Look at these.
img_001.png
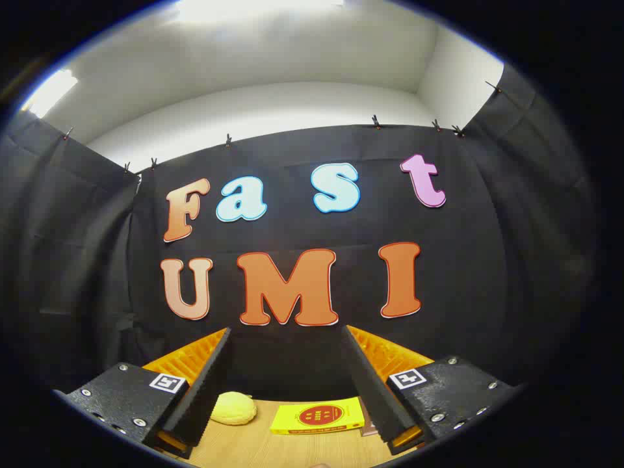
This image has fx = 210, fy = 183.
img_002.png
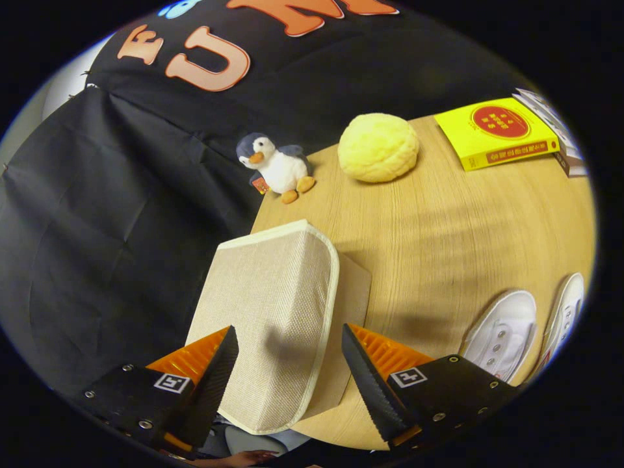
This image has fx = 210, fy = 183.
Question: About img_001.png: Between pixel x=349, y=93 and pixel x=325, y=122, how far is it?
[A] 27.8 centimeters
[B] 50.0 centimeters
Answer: B

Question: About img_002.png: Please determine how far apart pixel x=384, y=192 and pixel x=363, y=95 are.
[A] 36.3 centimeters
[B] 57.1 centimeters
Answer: A

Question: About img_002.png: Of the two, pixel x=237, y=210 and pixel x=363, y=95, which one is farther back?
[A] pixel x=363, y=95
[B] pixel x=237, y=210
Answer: B

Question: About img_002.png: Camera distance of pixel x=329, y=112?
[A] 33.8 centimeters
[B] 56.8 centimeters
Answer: B

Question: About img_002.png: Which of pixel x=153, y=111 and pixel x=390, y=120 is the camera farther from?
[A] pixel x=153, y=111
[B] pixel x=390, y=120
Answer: A

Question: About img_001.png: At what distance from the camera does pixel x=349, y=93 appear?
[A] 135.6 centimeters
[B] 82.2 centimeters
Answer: A

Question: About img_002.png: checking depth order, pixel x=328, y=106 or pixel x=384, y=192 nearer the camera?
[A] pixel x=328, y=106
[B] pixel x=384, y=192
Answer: B

